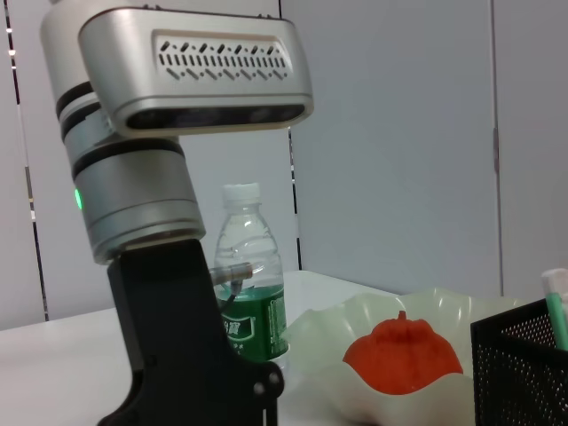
> At what distance from the camera does point x=154, y=182 appear, in inches? Just the number.
8.5
> I want to know how far point x=396, y=341 is from the camera. Measure in inches. Just the number.
15.5
> Which is the far one, point x=483, y=286 or point x=49, y=399?
point x=483, y=286
> Please identify which of point x=19, y=366 and point x=215, y=192 is nearest the camera.
point x=19, y=366
> Estimate the camera's range to point x=311, y=271. Measure in inches. Just the number.
36.3
